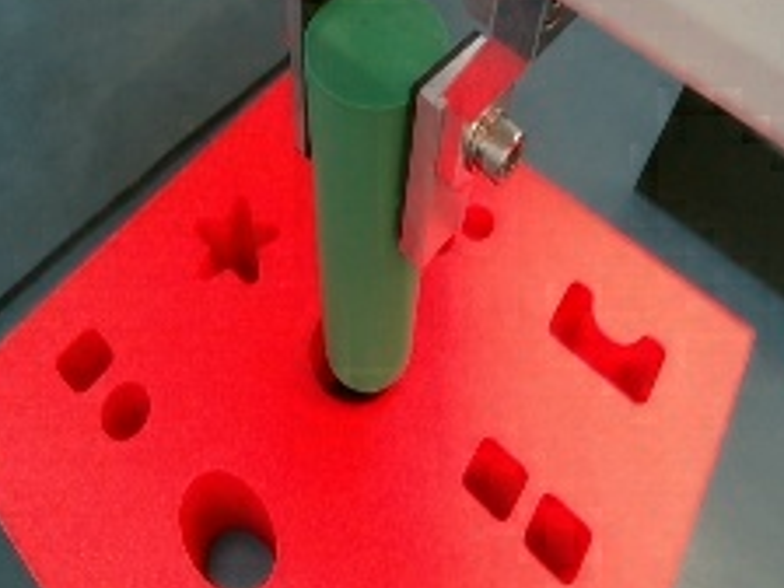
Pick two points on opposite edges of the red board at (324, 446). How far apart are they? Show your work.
Physical size: about 25.0 cm
Edge pixels: (12, 337), (676, 569)
Size in the image = sqrt((676 - 12)^2 + (569 - 337)^2) = 703 px
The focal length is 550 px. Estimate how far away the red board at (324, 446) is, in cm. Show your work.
Distance from the camera = focal length * physical size / size in the image = 550 * 25.0 / 703 = 19.6 cm
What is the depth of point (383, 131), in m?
0.118
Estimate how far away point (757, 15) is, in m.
0.056
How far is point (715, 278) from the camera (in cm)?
29.8
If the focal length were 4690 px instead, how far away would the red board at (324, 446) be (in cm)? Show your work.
Distance from the camera = focal length * physical size / size in the image = 4690 * 25.0 / 703 = 166.8 cm
